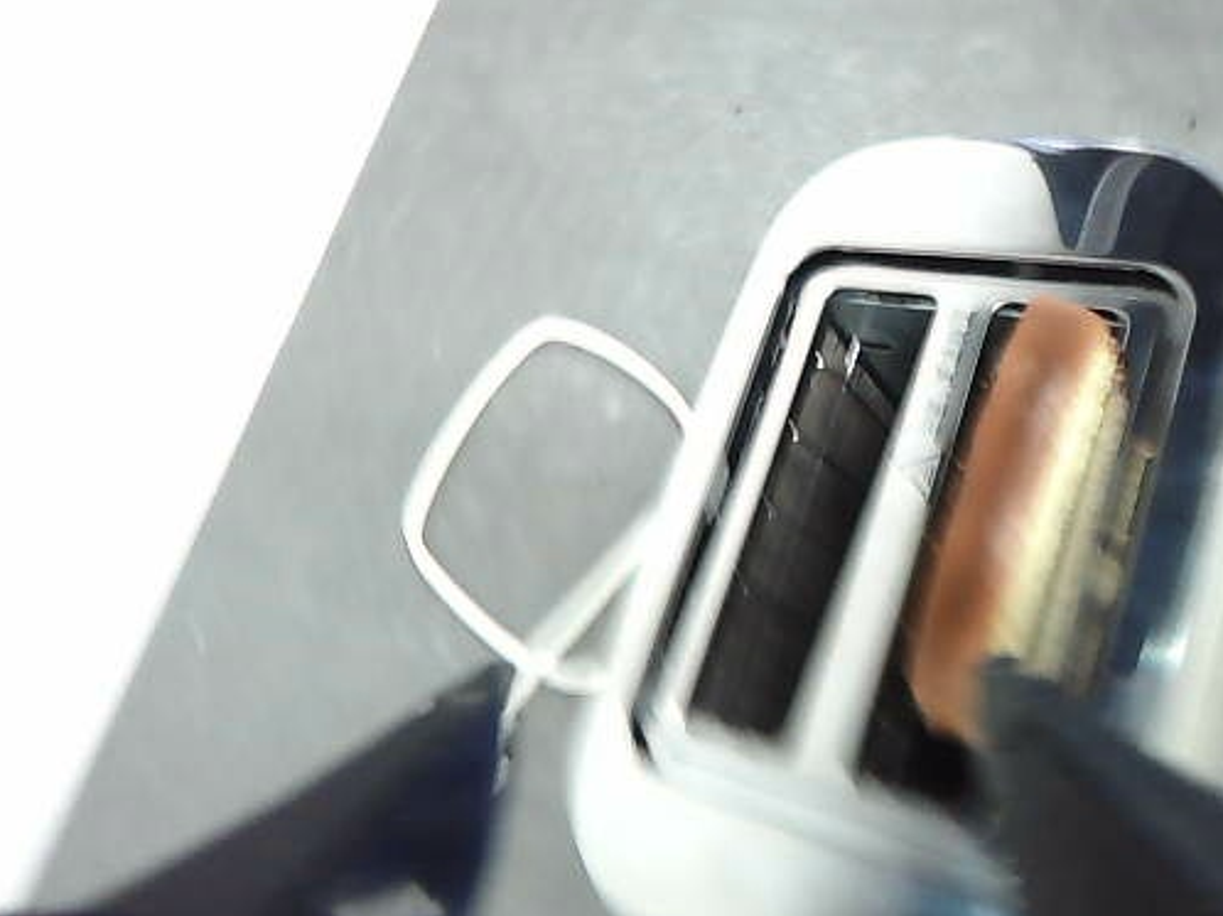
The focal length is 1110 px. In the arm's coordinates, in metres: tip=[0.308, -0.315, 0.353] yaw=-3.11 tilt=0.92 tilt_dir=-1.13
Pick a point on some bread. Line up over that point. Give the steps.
Bread: pixel (1020, 504)
Spot straight below the gripper: (1186, 912)
Offset right in the picture ~ 0.011 m, ignoring height (the point only appears left of the landing spot because of the viewpoint)
Offset up in the picture ~ 0.068 m
Picture right, in the arm's axes = (cos(yaw), sin(yaw)) = (cos(-3.11), sin(-3.11)) = (-1.000, -0.032)
Picture up, in the arm's axes = (-sin(yaw), cos(yaw)) = (0.032, -1.000)
Move = offset right * picture right + offset up * picture up = 0.011 * (-1.000, -0.032) + 0.068 * (0.032, -1.000) = (-0.009, -0.068) m
New position = tip + move = (0.308, -0.315) + (-0.009, -0.068) = (0.299, -0.383) m
Length of the move = sqrt((-0.009)**2 + (-0.068)**2) = 0.069 m
Lined up before moving (within 0.02 m)? 0.069 >= 0.02, so no
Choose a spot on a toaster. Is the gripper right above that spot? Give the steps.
Toaster: pixel (919, 863)
Spot straight below the gripper: (1186, 912)
Offset right in the picture ~ 0.032 m, ignoring height (the point only appears left of the landing spot because of the viewpoint)
Offset up in the picture ~ -0.024 m, ignoring height (the point only appears above the landing spot because of the viewpoint)
Picture right, in the arm's axes = (cos(yaw), sin(yaw)) = (cos(-3.11), sin(-3.11)) = (-1.000, -0.032)
Picture up, in the arm's axes = (-sin(yaw), cos(yaw)) = (0.032, -1.000)
Move = offset right * picture right + offset up * picture up = 0.032 * (-1.000, -0.032) + (-0.024) * (0.032, -1.000) = (-0.033, 0.023) m
New position = tip + move = (0.308, -0.315) + (-0.033, 0.023) = (0.275, -0.292) m
Length of the move = sqrt((-0.033)**2 + 0.023**2) = 0.040 m
Lined up (within 0.02 m)? 0.040 >= 0.02, so no
